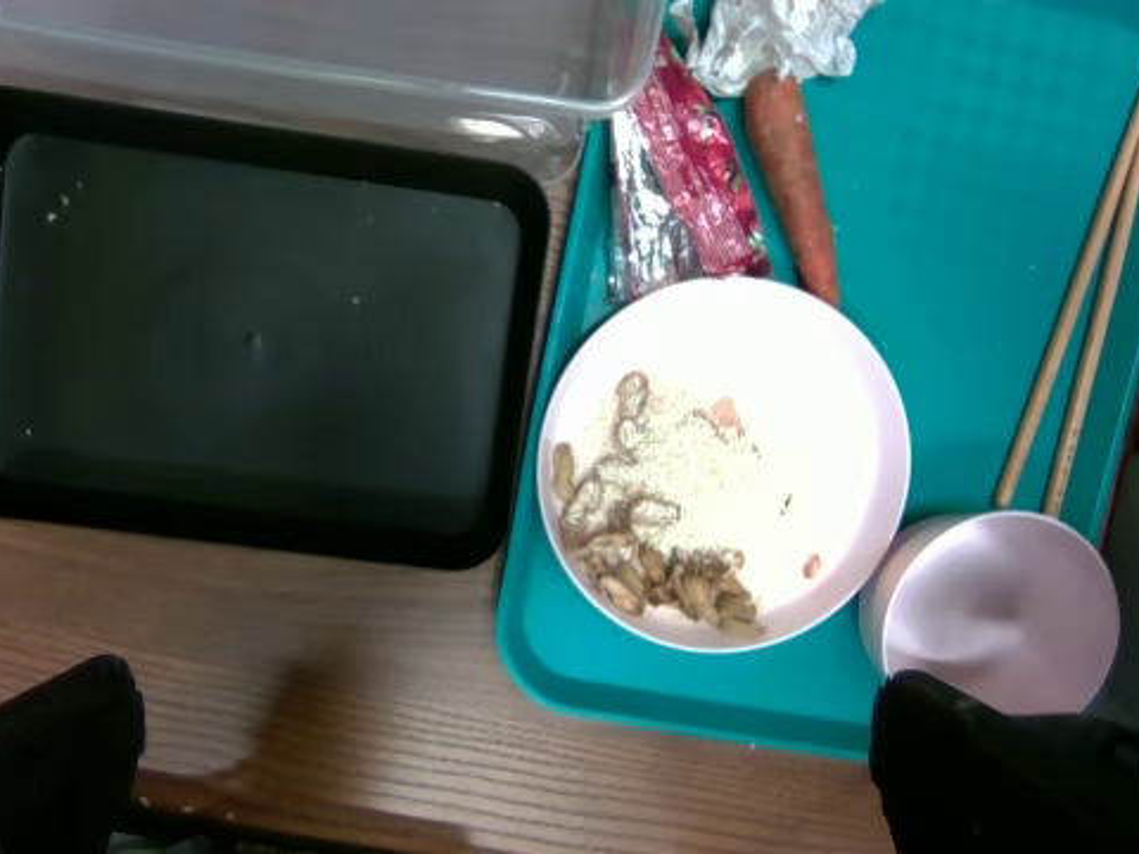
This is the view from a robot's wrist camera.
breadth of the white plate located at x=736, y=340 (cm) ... 18.6
